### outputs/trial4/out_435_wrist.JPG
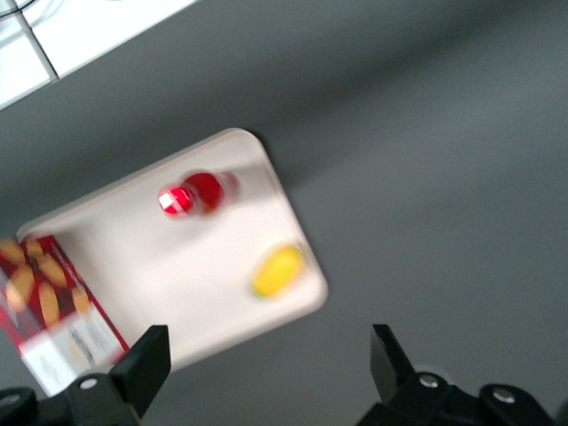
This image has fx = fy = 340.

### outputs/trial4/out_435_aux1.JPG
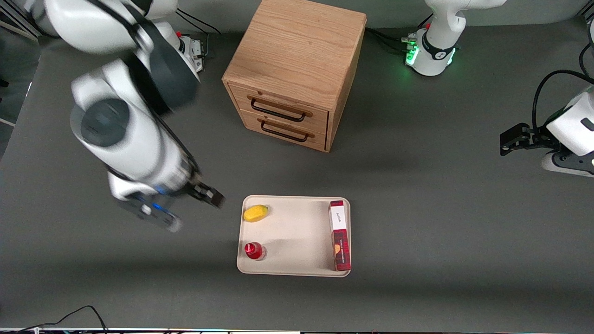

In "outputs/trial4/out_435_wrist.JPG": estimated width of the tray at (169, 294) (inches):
12.1
